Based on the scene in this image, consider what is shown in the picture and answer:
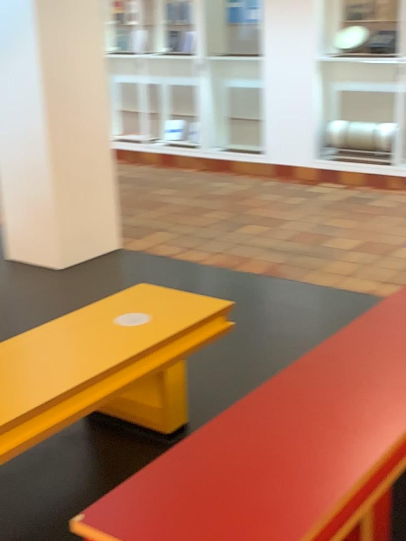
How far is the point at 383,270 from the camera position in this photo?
16.1 ft

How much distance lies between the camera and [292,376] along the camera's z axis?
2.59 m

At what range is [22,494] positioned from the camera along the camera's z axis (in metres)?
2.79

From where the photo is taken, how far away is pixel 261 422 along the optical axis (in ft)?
7.67

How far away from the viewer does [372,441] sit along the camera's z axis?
2250mm

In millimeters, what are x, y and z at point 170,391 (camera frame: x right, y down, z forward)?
(-124, 472, 3130)

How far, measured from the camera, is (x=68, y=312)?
14.7 feet

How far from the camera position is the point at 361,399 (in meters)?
2.46

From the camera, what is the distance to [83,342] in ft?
9.62

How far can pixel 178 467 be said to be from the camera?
2.13 m
